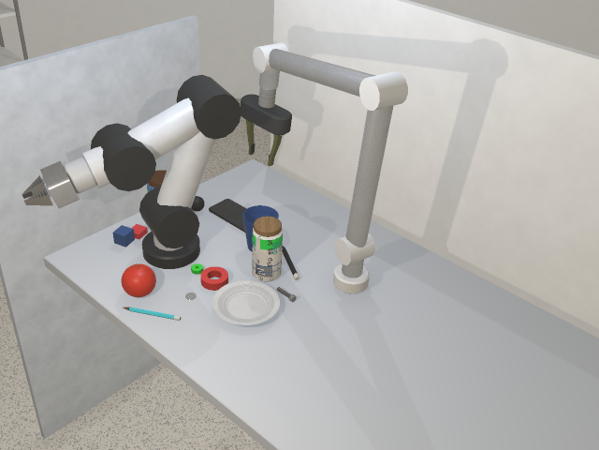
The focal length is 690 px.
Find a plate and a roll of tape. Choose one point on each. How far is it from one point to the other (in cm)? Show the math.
Plate: at (245, 303), depth ≈ 148.9 cm
Roll of tape: at (214, 274), depth ≈ 155.8 cm
Offset across the image ≈ 9.5 cm
Depth offset = 155.8 - 148.9 = 6.9 cm
Distance = √(offset across the image² + depth offset²) = √(9.5² + 6.9²) = 11.7 cm
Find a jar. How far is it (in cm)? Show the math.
Location: (267, 248)
Opposite edges: (267, 217), (267, 280)
Size in pixels = 280 - 217 = 63 px
Real size ≈ 14.6 cm
Depth = focal length × real size / size in pixels = 690 × 14.6 / 63 = 159.9 cm
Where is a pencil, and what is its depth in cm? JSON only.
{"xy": [153, 313], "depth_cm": 144.4}
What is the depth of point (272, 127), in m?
1.666
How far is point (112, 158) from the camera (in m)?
1.345
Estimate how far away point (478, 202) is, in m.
1.632
